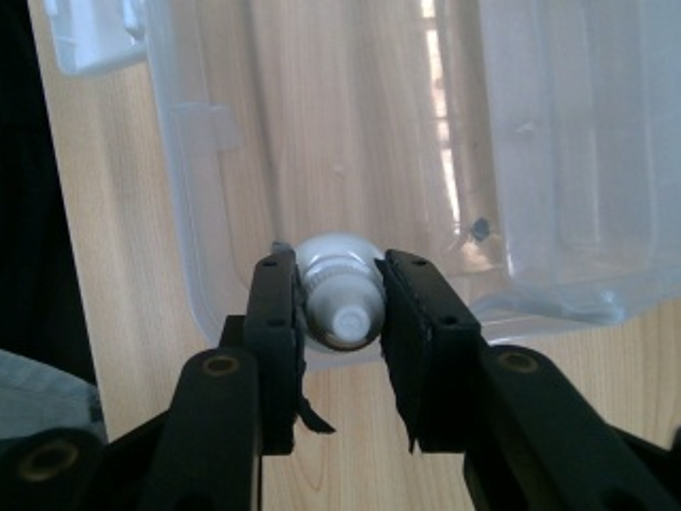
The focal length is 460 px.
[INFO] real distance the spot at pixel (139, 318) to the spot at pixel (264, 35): 17.6 cm
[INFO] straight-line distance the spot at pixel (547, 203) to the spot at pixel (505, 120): 5.6 cm
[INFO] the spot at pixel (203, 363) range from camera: 6.9 cm
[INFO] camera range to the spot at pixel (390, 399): 28.6 cm
